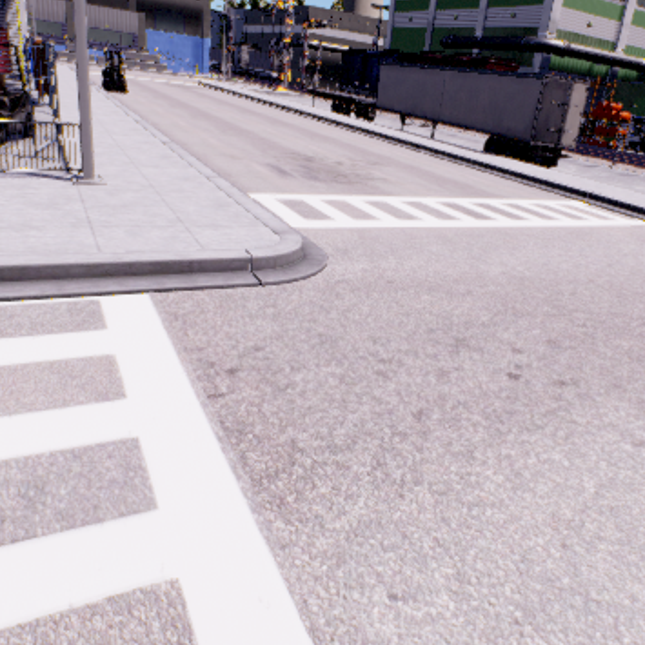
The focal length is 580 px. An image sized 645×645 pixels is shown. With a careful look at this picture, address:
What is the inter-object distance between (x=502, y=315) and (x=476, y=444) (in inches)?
125

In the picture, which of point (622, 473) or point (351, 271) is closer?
point (622, 473)

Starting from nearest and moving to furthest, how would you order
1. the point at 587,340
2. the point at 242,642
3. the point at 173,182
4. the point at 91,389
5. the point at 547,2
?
the point at 242,642 < the point at 91,389 < the point at 587,340 < the point at 173,182 < the point at 547,2

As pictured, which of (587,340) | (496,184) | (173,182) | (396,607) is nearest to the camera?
(396,607)

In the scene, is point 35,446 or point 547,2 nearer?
point 35,446

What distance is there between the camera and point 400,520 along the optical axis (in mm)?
3822

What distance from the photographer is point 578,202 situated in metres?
16.8

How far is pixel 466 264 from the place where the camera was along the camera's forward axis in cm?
949

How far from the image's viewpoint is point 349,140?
25.9 meters

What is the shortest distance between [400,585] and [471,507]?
0.89 metres

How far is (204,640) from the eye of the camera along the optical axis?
2997 millimetres

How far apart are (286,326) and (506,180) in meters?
15.5

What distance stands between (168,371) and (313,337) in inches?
62.9

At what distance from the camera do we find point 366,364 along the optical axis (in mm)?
5853

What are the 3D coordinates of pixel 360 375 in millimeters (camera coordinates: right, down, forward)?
(396, 505, 5632)

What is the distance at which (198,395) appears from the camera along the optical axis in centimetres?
510

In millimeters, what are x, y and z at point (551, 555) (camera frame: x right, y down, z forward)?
(1469, 1482, 3591)

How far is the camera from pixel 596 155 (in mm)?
29226

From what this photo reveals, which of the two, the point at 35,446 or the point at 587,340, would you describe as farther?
the point at 587,340

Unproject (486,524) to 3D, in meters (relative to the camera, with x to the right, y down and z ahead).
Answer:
(1.11, 1.35, 3.82)

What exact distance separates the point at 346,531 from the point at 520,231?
1006cm

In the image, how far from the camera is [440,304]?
25.0 ft

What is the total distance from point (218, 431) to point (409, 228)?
7.83 m
